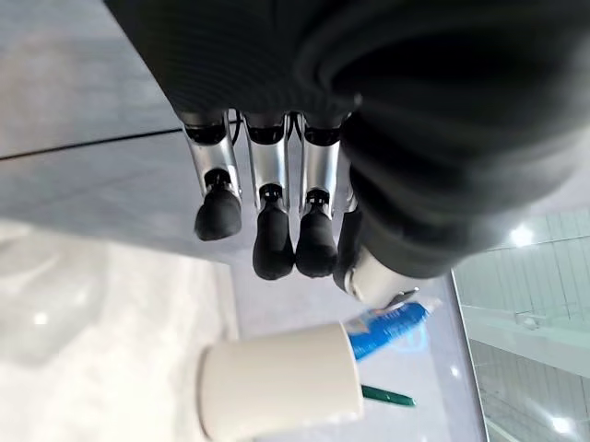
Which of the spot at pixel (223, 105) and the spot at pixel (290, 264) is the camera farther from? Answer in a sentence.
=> For the spot at pixel (223, 105) versus the spot at pixel (290, 264), the deeper object is the spot at pixel (290, 264).
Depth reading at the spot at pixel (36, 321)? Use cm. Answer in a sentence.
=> Measured from the camera, the spot at pixel (36, 321) is 10.1 centimetres away.
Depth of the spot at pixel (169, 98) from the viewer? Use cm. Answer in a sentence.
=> From the lens, the spot at pixel (169, 98) is about 8.5 centimetres away.
